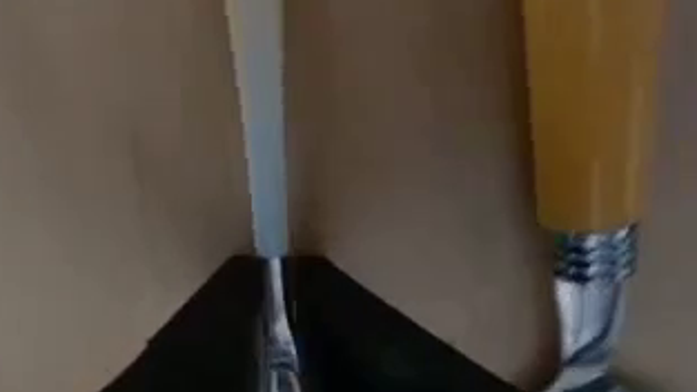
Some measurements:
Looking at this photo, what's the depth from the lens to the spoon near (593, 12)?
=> 3.5 in
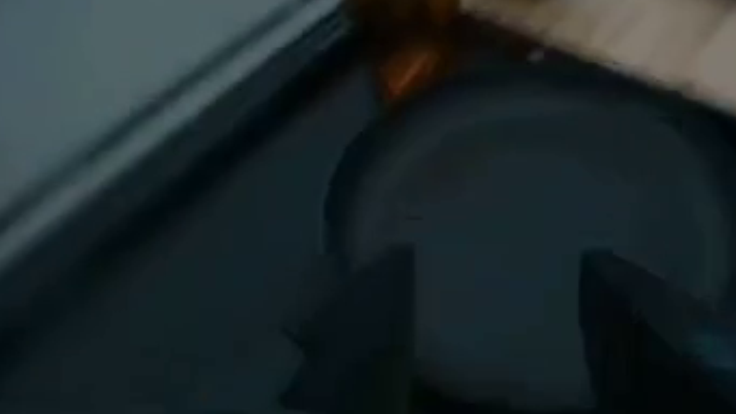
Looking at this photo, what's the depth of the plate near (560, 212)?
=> 17.1 in
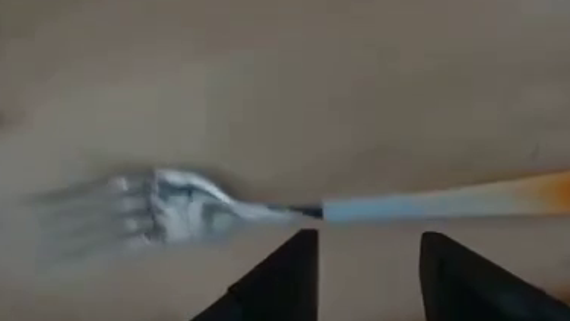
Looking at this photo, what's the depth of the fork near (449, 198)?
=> 4.9 in
